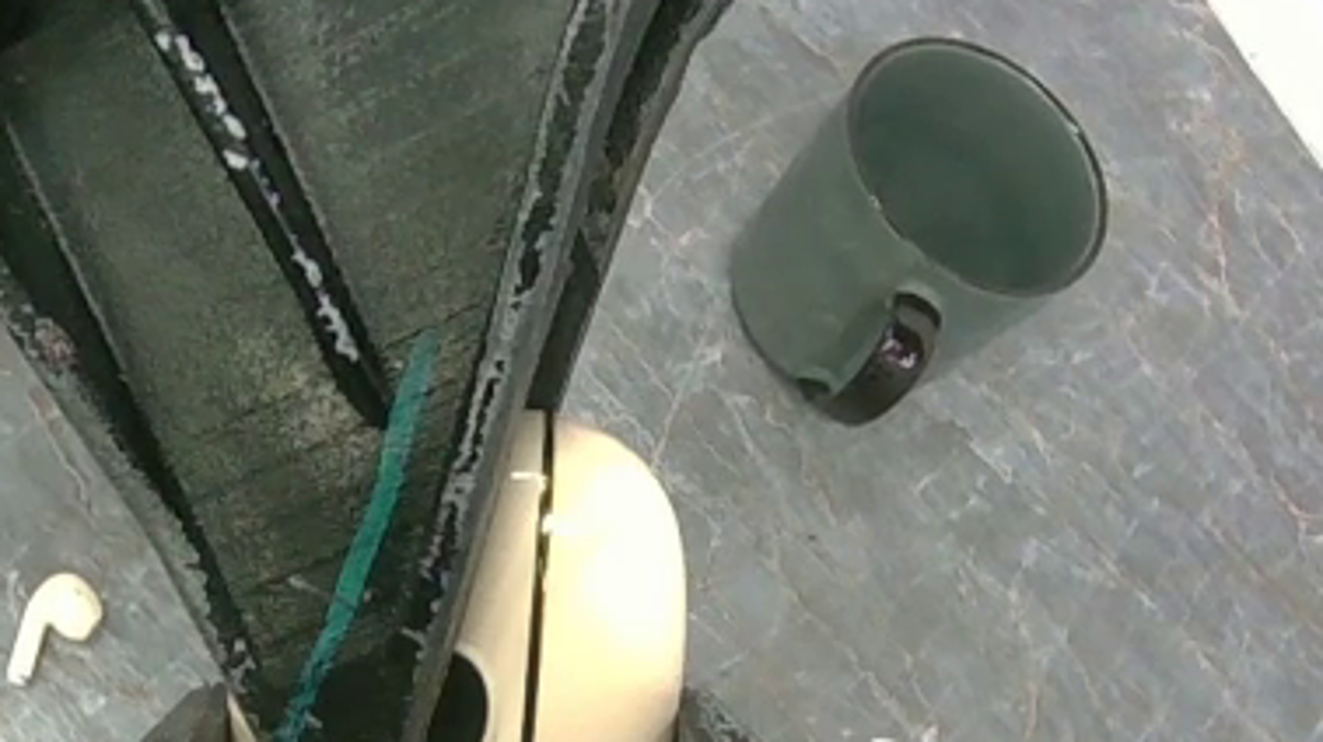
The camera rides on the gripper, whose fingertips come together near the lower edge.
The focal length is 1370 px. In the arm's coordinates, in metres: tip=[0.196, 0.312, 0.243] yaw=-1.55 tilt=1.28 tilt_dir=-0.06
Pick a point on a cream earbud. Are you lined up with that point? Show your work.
Cream earbud: at (68, 607)
Where the gripper would land if lowered vertically: (459, 728)
Gap right in the image ~ -0.046 m
Gap up in the image ~ 0.087 m
Image right, in the arm's axes = (cos(yaw), sin(yaw)) = (cos(-1.55), sin(-1.55)) = (0.021, -1.000)
Image up, in the arm's axes = (-sin(yaw), cos(yaw)) = (1.000, 0.021)
Move = gap right * image right + gap up * image up = -0.046 * (0.021, -1.000) + 0.087 * (1.000, 0.021) = (0.086, 0.048) m
Goal = tip + move = (0.196, 0.312) + (0.086, 0.048) = (0.282, 0.360) m
Length of the move = sqrt(0.086**2 + 0.048**2) = 0.098 m
Lined up (within 0.02 m)? 0.098 >= 0.02, so no
